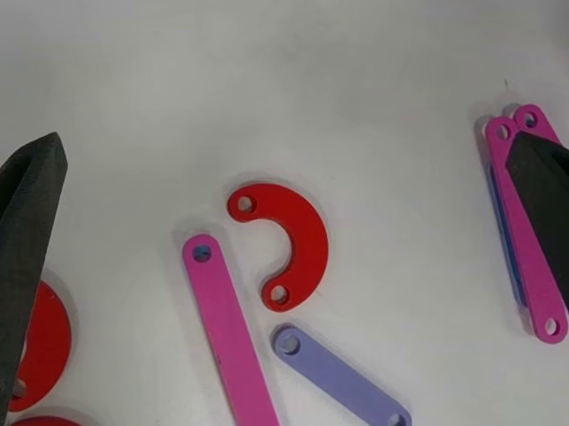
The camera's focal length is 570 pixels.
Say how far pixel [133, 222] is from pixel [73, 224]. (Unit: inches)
1.2 inches
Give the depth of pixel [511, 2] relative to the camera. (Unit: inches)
13.9 inches
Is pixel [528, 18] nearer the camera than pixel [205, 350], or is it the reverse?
pixel [205, 350]
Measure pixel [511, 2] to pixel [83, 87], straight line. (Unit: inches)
10.3 inches
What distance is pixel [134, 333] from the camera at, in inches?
11.4 inches
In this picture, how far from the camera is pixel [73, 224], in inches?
11.2 inches
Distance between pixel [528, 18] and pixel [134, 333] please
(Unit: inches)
11.8 inches
